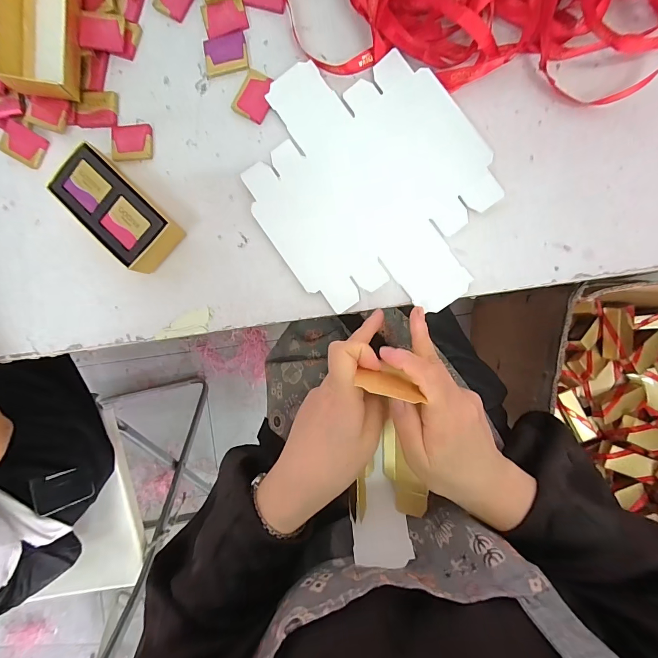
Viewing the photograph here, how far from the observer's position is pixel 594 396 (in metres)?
0.873

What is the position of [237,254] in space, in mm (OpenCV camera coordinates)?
(-86, -70, 331)

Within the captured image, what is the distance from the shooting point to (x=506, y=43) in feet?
0.966

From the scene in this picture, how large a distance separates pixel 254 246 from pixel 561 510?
13.22 inches

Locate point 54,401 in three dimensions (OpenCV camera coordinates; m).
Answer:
(-0.465, 0.122, 0.596)

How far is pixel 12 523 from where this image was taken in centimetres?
51.1

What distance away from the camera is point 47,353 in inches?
14.19

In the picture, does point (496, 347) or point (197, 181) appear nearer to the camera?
point (197, 181)

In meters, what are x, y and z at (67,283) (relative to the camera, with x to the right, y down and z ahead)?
(-0.262, -0.045, 0.352)

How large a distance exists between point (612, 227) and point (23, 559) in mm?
874

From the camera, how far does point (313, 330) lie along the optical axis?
508 mm

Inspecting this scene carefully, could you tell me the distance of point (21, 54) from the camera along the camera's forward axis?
0.326 meters

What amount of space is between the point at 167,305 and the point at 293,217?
147 millimetres

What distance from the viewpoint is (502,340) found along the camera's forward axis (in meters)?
0.728

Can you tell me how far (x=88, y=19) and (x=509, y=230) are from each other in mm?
435

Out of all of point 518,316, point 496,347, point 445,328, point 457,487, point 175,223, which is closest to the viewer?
point 457,487

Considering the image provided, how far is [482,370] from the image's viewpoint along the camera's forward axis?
0.430 m

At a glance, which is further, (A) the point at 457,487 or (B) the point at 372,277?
(B) the point at 372,277

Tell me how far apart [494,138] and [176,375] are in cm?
111.9

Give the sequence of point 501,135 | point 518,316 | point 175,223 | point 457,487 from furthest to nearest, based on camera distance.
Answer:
1. point 518,316
2. point 175,223
3. point 501,135
4. point 457,487

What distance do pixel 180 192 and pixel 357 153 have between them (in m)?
0.171

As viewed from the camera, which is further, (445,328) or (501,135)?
(445,328)

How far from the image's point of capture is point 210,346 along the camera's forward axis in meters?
1.116
